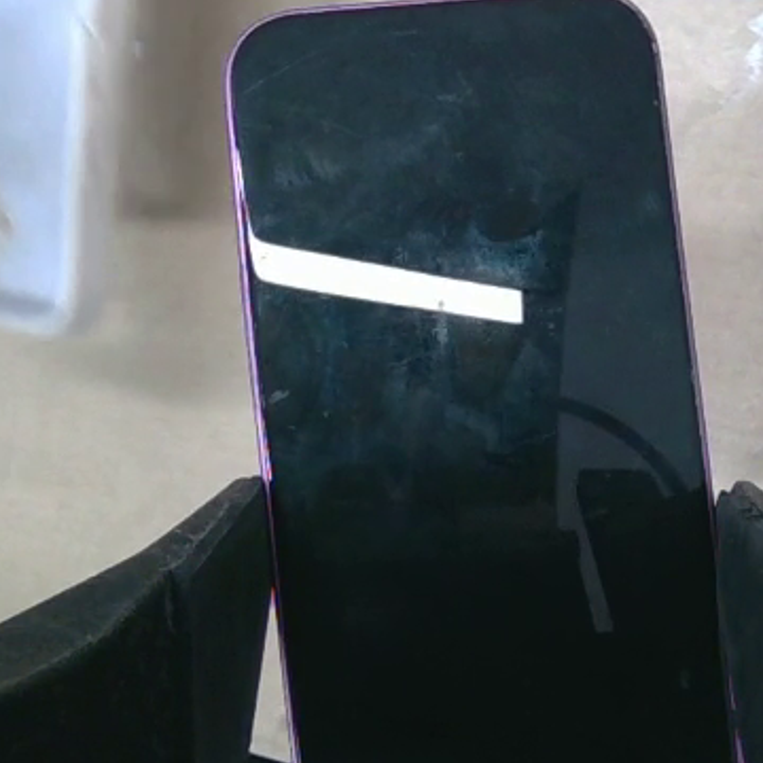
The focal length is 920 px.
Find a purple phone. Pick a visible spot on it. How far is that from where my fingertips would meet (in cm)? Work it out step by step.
Where the fingertips would meet: at (498, 501), depth ≈ 15.0 cm
Purple phone: at (463, 263), depth ≈ 14.3 cm
Forward = object depth − fingertip depth = 14.3 − 15.0 = -0.7 cm
Right of the fingertips ≈ -0.5 cm
Down from the fingertips ≈ -3.7 cm
Total distance = √(forward² + right² + down²) = √((-0.7)² + (-0.5)² + (-3.7)²) = 3.8 cm
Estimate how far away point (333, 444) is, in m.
0.140
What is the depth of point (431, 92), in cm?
14.5
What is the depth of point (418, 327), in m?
0.142
